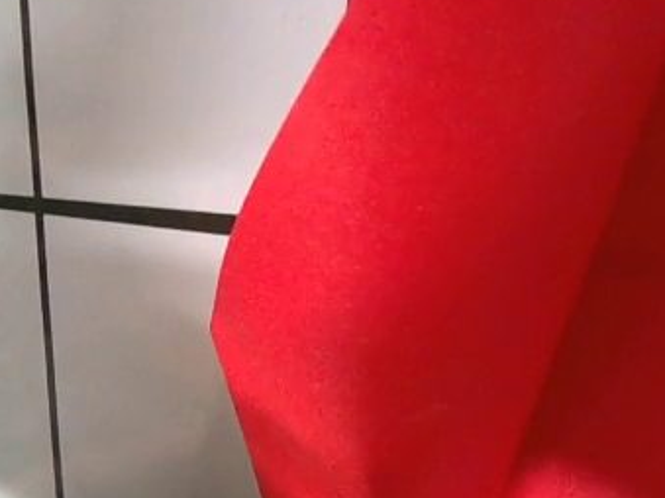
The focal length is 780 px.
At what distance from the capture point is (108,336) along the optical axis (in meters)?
0.174

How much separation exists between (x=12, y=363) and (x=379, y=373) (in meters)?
0.144

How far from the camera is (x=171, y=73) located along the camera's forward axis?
15.0 cm

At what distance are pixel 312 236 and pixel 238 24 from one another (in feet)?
0.188

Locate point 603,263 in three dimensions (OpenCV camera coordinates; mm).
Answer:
(35, 2, 99)

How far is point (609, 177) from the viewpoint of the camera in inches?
3.52

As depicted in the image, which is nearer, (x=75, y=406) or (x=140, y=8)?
(x=140, y=8)

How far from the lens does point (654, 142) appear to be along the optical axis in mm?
93

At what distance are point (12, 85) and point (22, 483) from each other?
0.352 ft

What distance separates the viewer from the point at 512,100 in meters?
0.085

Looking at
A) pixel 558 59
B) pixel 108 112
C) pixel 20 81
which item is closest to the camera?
pixel 558 59

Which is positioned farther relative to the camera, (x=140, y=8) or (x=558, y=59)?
(x=140, y=8)

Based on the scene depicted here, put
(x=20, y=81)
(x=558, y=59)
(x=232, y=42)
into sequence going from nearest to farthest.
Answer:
(x=558, y=59) < (x=232, y=42) < (x=20, y=81)

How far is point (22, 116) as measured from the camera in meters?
0.188

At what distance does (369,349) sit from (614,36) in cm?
4.5

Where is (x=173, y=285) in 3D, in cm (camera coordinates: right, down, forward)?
(-3.2, 0.7, 15.7)

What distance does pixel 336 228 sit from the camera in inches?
3.70

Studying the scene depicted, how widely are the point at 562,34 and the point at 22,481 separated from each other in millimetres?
190

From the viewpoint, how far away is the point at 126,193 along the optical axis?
16.4 centimetres

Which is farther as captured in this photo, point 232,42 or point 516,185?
point 232,42

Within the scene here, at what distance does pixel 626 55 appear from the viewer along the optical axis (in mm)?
83

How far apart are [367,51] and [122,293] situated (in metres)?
0.098

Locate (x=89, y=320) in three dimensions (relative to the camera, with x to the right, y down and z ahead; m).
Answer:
(-0.056, 0.017, 0.179)
